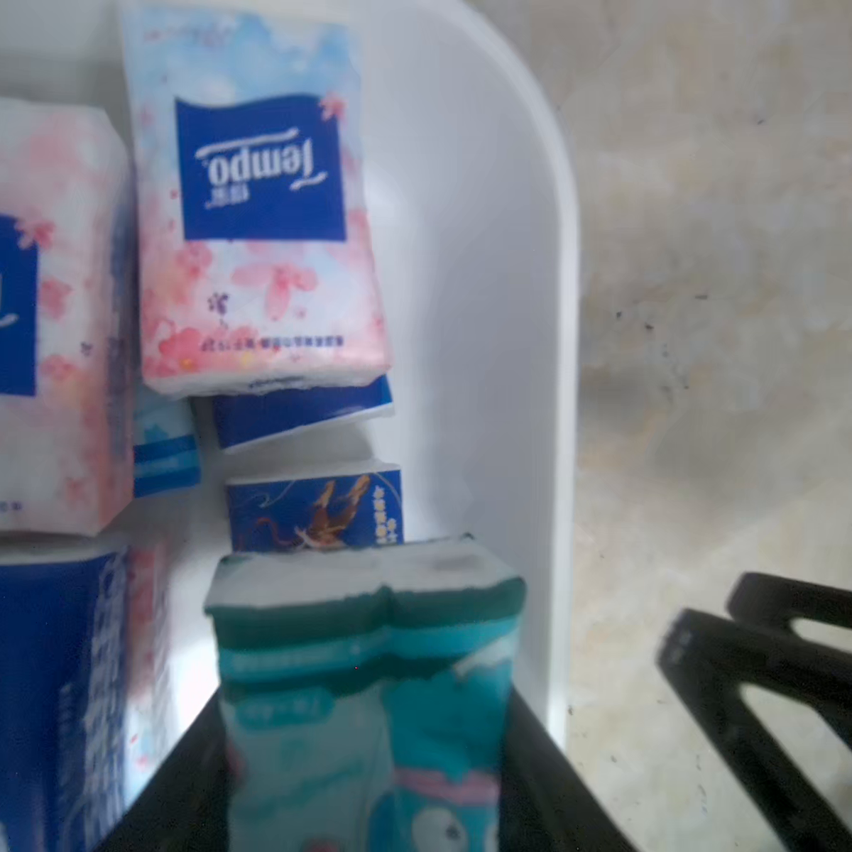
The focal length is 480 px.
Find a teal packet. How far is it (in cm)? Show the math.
Location: (368, 643)
Endpoints: (220, 694), (509, 694)
Size in the image = 509 − 220 = 289 px
Actual size ≈ 4.2 cm
Distance from the camera = focal length × actual size / size in the image = 480 × 4.2 / 289 = 7.0 cm
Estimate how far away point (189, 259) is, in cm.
9.5
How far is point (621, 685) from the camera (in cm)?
20.4
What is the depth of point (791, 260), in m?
0.233
